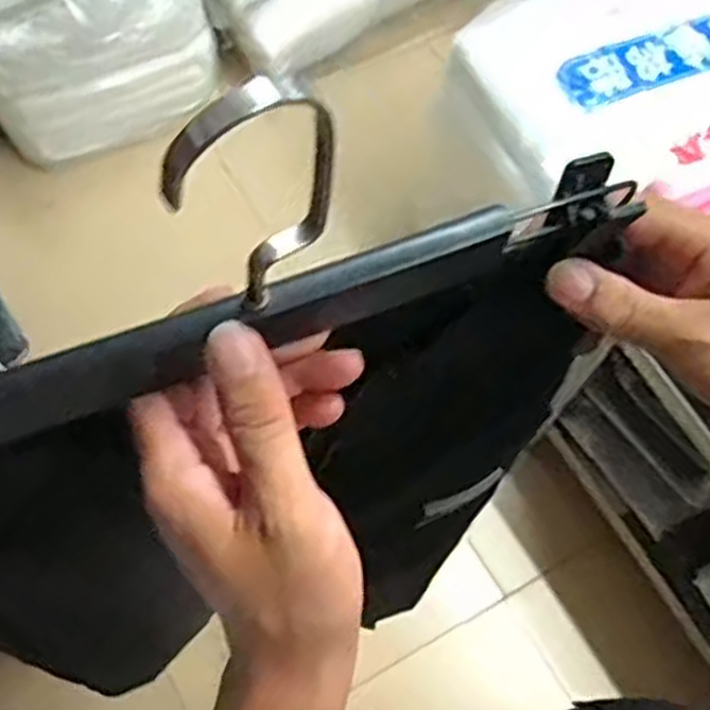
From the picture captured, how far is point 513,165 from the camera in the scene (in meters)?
1.435

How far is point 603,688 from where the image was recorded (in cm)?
148.4

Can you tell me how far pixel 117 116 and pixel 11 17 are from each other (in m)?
0.358

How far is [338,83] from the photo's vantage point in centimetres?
216.6

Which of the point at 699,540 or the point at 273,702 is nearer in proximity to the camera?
the point at 273,702

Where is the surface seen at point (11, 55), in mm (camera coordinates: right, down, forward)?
(-640, -552, 1586)

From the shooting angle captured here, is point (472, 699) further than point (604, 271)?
Yes

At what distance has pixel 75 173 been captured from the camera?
6.463ft

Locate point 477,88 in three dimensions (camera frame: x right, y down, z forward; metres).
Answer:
(0.198, -0.431, 1.428)

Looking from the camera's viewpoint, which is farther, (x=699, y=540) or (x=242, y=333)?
(x=699, y=540)

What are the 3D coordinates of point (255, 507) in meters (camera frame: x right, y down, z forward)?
(-0.032, 0.050, 0.267)

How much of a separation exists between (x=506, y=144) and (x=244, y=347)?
4.048 ft

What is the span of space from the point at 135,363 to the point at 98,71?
5.327 ft

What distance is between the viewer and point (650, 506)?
56.26 inches

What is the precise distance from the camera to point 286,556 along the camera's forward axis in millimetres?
262

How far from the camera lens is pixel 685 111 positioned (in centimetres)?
137.4

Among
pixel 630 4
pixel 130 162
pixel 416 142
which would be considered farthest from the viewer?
pixel 416 142

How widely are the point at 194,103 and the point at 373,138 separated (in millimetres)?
557

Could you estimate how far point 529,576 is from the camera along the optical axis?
62.24 inches

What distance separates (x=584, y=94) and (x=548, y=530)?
0.758m

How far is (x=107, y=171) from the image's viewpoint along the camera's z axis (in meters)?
1.988

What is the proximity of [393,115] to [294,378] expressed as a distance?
83.49 inches

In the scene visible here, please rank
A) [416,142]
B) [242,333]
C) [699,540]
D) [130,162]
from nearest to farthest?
[242,333], [699,540], [130,162], [416,142]
